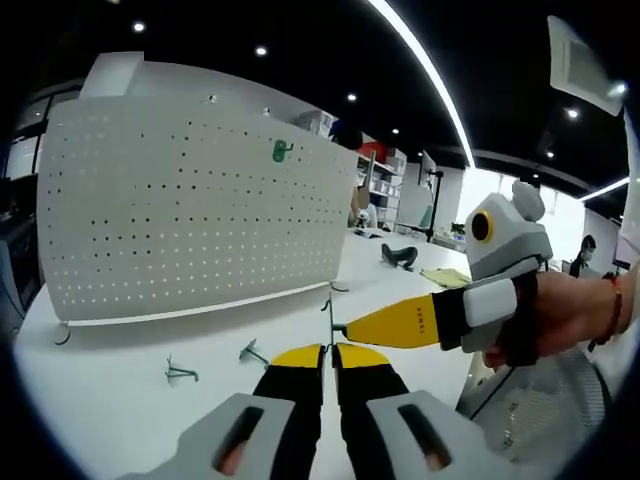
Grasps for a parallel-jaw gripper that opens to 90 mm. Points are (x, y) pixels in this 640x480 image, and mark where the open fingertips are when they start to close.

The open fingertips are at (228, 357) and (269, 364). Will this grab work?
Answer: No

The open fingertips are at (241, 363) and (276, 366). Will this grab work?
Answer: No

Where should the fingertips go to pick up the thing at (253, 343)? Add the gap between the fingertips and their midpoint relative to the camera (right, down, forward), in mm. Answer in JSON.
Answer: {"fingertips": [[235, 350], [264, 351]], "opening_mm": 45, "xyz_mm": [-114, 160, 277]}

